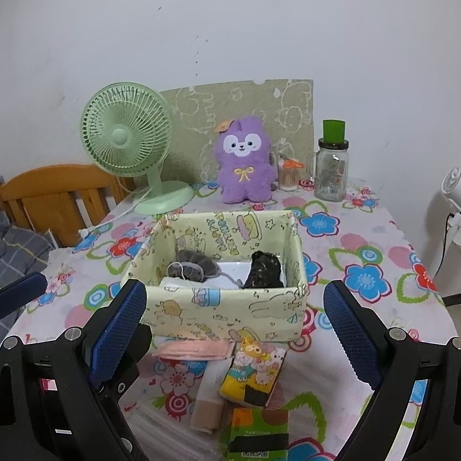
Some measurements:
**Question:** Which direction, right or left as seen in the image, should the beige roll be nudged to get it farther from the green lid?
**Answer:** Left.

**Question:** If the picture were reflected across its vertical centre line, is the green lid then to the right or left of the beige roll?
**Answer:** Left.

